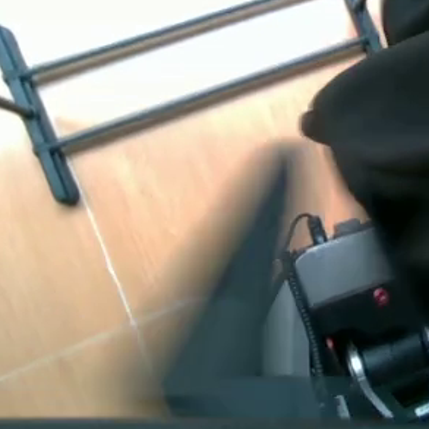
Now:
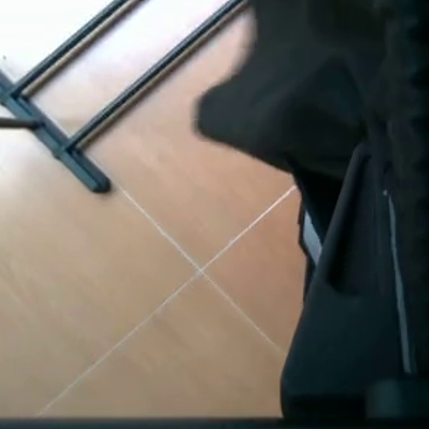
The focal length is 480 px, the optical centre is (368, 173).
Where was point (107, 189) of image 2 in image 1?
[73, 202]
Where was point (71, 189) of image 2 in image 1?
[35, 191]
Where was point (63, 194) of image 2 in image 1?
[24, 192]
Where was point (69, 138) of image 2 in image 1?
[57, 138]
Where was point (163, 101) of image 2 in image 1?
[168, 137]
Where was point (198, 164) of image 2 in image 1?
[177, 210]
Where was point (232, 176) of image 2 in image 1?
[206, 234]
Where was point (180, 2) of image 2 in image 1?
[224, 52]
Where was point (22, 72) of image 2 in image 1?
[41, 59]
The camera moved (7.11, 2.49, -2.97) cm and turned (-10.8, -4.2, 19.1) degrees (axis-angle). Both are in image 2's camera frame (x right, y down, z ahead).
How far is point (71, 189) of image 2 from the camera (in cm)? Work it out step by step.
Match in image 1: (35, 191)
Lens distortion: too large to triangulate
Estimated depth ≈ 111.4 cm
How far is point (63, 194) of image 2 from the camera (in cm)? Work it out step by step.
Match in image 1: (24, 192)
Lens distortion: too large to triangulate
Estimated depth ≈ 111.4 cm
